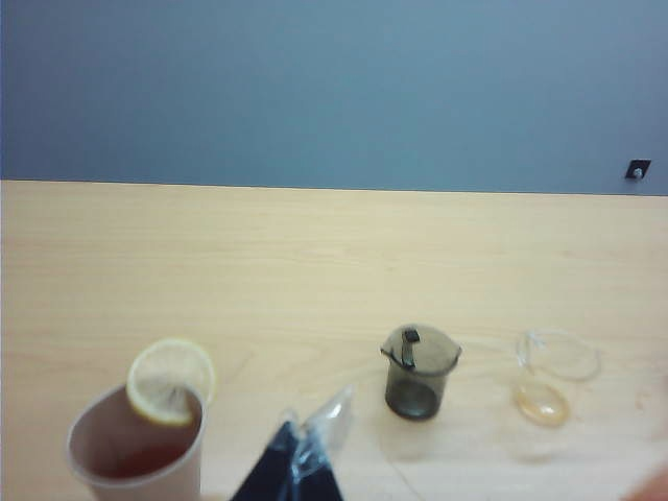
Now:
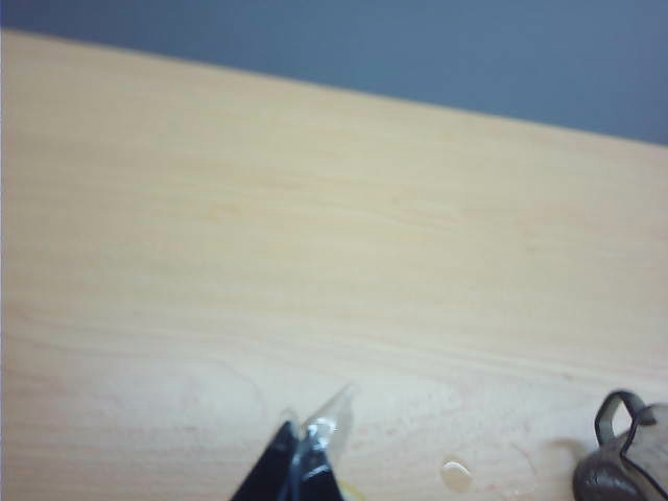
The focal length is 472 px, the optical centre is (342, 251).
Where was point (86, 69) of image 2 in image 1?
[94, 203]
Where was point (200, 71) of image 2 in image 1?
[171, 194]
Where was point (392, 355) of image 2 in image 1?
[279, 336]
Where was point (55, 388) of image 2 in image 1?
[71, 367]
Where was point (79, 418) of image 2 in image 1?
[84, 379]
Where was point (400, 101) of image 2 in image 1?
[313, 193]
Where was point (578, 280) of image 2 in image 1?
[421, 285]
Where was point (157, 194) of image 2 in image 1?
[136, 267]
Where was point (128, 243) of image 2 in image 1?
[117, 295]
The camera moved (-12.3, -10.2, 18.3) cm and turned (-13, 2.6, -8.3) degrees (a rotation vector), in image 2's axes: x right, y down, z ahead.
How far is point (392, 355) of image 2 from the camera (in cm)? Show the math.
In image 1: (279, 336)
Lens distortion: small
Without the rotation = (279, 336) rotated by (13, -2.6, 8.3) degrees = (254, 217)
Shift in x = 254 - 392 = -138 px
Pixels from centre = 254 - 342 = -88 px
Depth = (focal length × move right - pixels from centre × move ahead) / shift = (472 × (-12.3) - (-88) × 18.3) / (-138) = (-5805.6 - (-1610.4)) / (-138) = -4195.2 / (-138) = 30.4 cm
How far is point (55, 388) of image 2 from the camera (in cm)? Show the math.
In image 1: (71, 367)
Lens distortion: small
Without the rotation = (71, 367) rotated by (13, -2.6, 8.3) degrees = (41, 218)
Shift in y = 218 - 388 = -170 px
Pixels from centre = 218 - 251 = -33 px
Depth = (focal length × move down - pixels from centre × move ahead) / shift = (472 × (-10.2) - (-33) × 18.3) / (-170) = (-4814.4 - (-603.9)) / (-170) = -4210.5 / (-170) = 24.8 cm
